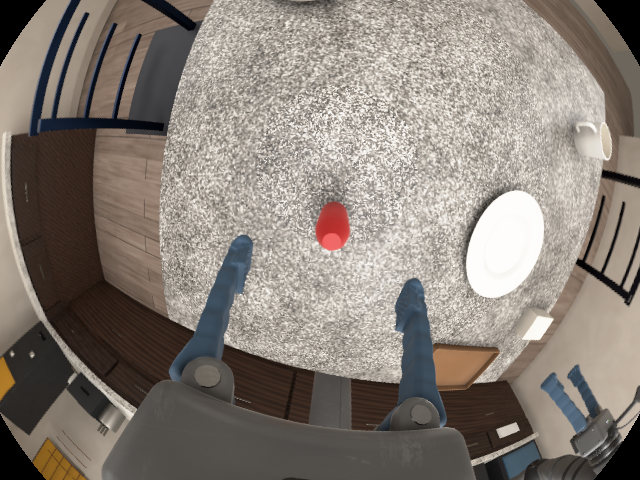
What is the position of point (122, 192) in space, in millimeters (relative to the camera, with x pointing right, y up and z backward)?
(-1498, 360, -1160)

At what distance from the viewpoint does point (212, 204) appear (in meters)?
0.367

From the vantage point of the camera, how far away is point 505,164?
0.293m

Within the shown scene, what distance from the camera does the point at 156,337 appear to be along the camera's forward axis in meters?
1.272

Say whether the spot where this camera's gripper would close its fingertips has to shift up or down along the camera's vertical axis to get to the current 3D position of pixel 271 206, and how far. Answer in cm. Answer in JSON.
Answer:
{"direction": "up", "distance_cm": 8.4}

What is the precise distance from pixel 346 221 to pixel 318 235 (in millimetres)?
41

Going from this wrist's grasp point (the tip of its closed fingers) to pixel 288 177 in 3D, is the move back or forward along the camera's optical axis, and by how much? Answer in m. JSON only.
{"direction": "forward", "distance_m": 0.167}

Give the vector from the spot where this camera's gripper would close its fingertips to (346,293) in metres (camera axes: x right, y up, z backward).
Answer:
(0.044, -0.074, -0.231)

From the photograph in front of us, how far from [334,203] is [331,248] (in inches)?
4.57

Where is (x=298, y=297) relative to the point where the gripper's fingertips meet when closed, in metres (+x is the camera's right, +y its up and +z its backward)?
(-0.048, -0.085, -0.243)

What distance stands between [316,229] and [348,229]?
0.038 m

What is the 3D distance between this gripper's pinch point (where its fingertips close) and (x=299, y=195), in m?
0.206

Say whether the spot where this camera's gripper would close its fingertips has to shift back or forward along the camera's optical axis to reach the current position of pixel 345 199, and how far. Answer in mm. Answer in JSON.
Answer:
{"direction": "forward", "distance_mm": 172}

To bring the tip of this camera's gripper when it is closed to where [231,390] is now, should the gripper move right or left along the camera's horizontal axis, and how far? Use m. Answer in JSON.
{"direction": "left", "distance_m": 0.034}

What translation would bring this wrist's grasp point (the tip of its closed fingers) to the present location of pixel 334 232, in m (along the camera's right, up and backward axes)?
(0.009, 0.036, -0.058)

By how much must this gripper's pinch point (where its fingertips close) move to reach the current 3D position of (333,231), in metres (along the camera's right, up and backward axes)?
(0.008, 0.037, -0.059)

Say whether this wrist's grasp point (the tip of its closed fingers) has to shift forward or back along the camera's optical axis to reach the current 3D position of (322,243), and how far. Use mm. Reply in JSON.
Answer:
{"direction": "forward", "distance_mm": 62}

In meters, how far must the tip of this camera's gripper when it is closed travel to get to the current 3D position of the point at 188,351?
0.124

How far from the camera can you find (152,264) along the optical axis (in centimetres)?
133.8

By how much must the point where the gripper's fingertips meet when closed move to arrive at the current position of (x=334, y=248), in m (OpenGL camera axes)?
(0.009, 0.018, -0.063)
